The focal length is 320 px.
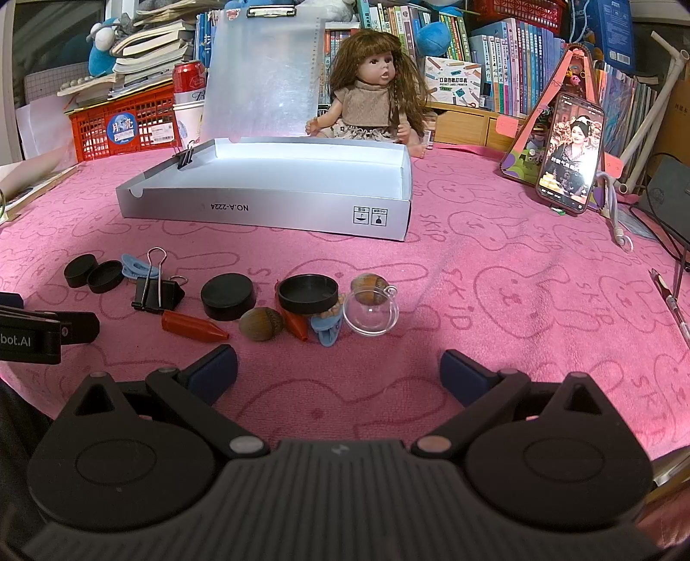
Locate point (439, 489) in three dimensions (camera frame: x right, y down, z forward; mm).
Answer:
(16, 36, 43)

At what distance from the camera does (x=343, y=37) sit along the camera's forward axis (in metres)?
0.507

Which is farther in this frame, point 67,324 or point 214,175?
point 214,175

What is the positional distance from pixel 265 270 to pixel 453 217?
0.637 feet

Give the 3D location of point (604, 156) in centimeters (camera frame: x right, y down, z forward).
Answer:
(38.0, -17.1, 32.4)

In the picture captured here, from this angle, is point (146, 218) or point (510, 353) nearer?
point (510, 353)

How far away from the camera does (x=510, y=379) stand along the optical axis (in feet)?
0.254

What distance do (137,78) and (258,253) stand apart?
616 mm

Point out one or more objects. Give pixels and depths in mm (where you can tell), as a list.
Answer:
- clear half-sphere (371, 315)
- stand (534, 137): 391 mm
- empty silver box (268, 212): 260 mm
- pen (671, 302)
- small binder clip (186, 158): 386 mm
- black ring lid (307, 294)

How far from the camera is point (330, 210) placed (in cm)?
24.9

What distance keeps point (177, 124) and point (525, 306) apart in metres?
0.647

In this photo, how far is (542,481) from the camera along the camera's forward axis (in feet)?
0.131

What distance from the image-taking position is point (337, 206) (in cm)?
24.6

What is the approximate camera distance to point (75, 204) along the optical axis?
340 millimetres

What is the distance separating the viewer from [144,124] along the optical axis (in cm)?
56.8

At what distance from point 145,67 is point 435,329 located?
28.85 inches

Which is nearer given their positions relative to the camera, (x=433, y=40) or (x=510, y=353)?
(x=510, y=353)

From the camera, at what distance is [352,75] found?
47.1cm
